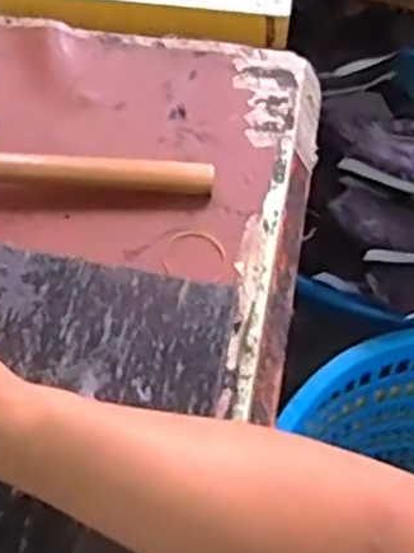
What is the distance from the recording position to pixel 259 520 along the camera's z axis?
37.6 cm

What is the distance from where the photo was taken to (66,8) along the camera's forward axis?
25.60 inches

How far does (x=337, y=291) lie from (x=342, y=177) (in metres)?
0.138

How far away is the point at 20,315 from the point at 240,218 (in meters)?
0.167

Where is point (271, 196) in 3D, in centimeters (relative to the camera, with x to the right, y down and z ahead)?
(4.6, -5.9, 55.3)

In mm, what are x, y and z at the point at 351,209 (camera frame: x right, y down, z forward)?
(157, -75, 841)

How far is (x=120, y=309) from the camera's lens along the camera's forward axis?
0.490 meters

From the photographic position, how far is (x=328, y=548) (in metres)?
0.373

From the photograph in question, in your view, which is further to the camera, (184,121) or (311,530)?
(184,121)

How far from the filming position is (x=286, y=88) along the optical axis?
23.76 inches

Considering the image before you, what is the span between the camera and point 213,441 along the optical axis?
39.0cm

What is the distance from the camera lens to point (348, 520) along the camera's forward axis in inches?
14.78

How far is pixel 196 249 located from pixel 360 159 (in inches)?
15.97

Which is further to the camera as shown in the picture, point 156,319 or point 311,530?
point 156,319

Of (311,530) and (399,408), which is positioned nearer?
(311,530)

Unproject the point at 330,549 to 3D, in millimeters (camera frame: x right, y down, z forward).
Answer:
(56, 122, 373)

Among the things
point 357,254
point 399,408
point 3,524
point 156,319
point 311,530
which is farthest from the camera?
point 399,408

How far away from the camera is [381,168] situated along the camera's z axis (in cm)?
88.0

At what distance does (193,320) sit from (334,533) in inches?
6.22

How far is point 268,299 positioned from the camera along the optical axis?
517mm

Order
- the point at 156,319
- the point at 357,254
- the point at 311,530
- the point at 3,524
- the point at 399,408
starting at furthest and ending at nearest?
the point at 399,408 → the point at 357,254 → the point at 156,319 → the point at 3,524 → the point at 311,530

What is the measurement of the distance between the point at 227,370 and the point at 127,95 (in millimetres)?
247

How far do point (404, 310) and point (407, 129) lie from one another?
310mm
